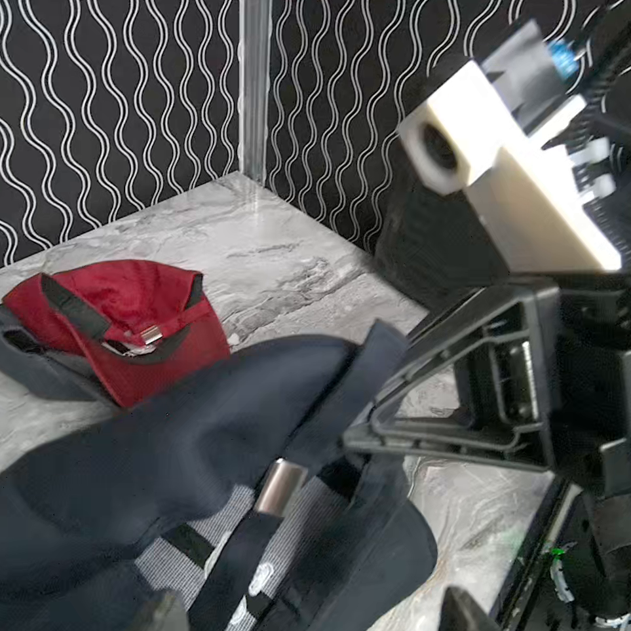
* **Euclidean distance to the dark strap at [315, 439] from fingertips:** 77 millimetres
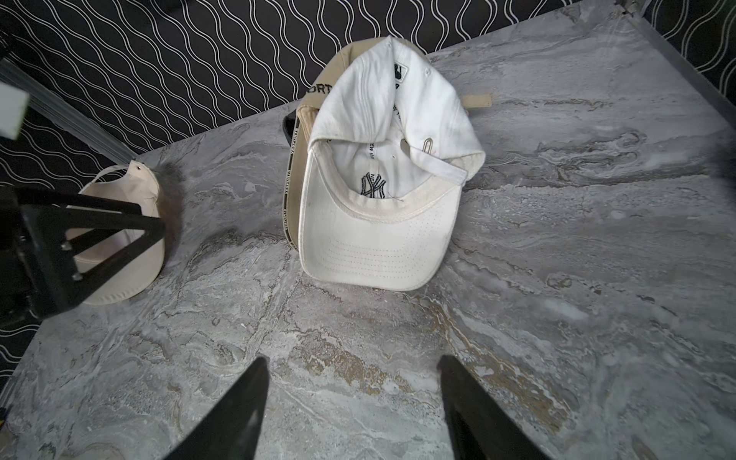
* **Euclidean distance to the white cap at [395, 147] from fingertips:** 287 millimetres
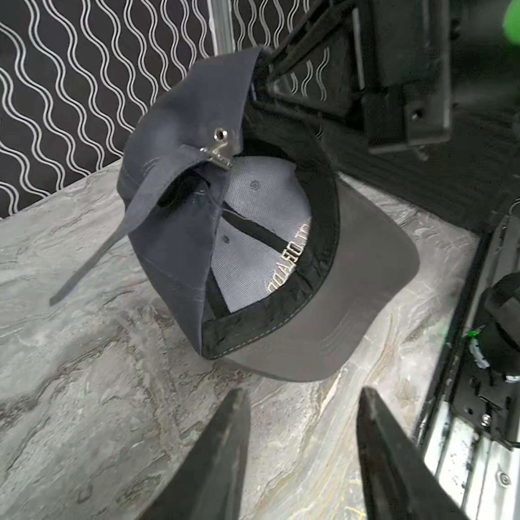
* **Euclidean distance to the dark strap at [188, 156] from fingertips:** 124 millimetres
